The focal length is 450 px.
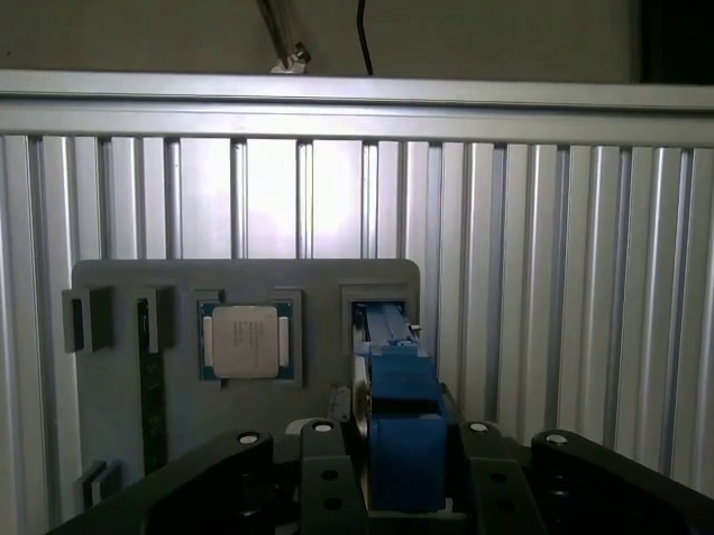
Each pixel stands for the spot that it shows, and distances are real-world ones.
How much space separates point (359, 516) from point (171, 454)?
23.4 centimetres

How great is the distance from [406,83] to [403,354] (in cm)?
18.4

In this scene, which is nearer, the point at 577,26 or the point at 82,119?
the point at 82,119

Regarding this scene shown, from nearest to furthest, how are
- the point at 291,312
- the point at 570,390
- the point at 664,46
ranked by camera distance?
the point at 291,312
the point at 570,390
the point at 664,46

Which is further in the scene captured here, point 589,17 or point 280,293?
point 589,17

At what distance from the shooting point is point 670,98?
27.4 cm

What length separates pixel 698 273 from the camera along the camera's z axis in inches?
11.21

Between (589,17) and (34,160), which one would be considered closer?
(34,160)

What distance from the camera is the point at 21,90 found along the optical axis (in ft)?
0.834

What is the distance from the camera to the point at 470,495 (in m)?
0.090

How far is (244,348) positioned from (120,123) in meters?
0.151

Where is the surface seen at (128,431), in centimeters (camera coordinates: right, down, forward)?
(-14.0, 10.0, 26.7)

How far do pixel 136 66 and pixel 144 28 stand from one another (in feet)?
0.279

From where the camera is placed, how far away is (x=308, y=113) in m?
0.265

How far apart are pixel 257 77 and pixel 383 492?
0.233m

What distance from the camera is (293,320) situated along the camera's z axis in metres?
0.259

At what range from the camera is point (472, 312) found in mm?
279

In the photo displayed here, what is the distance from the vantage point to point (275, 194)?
10.56 inches

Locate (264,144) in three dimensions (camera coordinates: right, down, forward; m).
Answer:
(-0.055, -0.074, 0.266)

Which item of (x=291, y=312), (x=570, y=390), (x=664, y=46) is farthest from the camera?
(x=664, y=46)

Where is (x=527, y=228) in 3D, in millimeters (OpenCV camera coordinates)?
(106, -25, 278)

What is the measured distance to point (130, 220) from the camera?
0.869 feet

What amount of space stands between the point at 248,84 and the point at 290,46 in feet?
2.710
